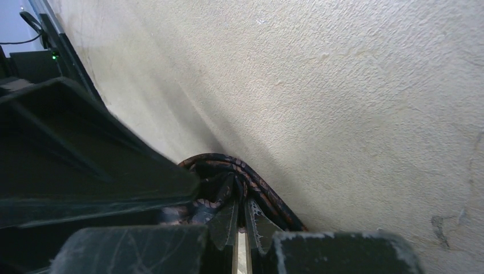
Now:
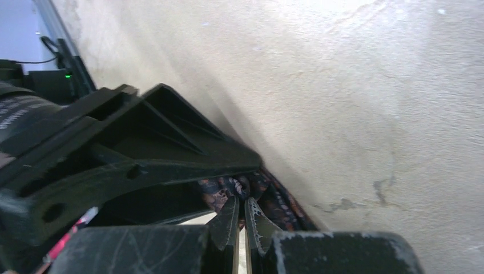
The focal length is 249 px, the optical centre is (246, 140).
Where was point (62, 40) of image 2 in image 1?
[45, 15]
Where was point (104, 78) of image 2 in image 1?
[91, 59]
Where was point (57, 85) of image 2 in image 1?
[43, 68]
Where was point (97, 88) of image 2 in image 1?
[86, 70]
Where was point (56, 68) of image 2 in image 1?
[41, 48]
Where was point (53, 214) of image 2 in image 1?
moved
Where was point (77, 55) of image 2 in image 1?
[62, 33]
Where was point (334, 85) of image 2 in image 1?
[377, 75]
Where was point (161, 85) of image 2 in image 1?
moved
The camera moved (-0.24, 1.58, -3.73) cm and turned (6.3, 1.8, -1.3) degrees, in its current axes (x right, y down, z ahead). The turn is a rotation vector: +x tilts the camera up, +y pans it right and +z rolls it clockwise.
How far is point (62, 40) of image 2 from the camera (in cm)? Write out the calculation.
In image 1: (45, 15)
Lens distortion: small
Without the rotation = (45, 15) rotated by (-6.3, -1.8, 1.3) degrees = (45, 41)
Parallax in x = 45 − 62 = -17 px
Pixels from centre = 45 − 246 = -201 px
Depth = (focal length × move right − pixels from centre × move ahead) ÷ parallax = (249 × (-0.24) − (-201) × (-3.73)) ÷ (-17) = (-59.76 − 749.73) ÷ (-17) = -809.49 ÷ (-17) = 47.6 cm
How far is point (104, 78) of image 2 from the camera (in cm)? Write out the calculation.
In image 1: (91, 59)
Lens distortion: small
Without the rotation = (91, 59) rotated by (-6.3, -1.8, 1.3) degrees = (86, 84)
Parallax in x = 86 − 104 = -18 px
Pixels from centre = 86 − 246 = -160 px
Depth = (focal length × move right − pixels from centre × move ahead) ÷ parallax = (249 × (-0.24) − (-160) × (-3.73)) ÷ (-18) = (-59.76 − 596.8) ÷ (-18) = -656.56 ÷ (-18) = 36.5 cm
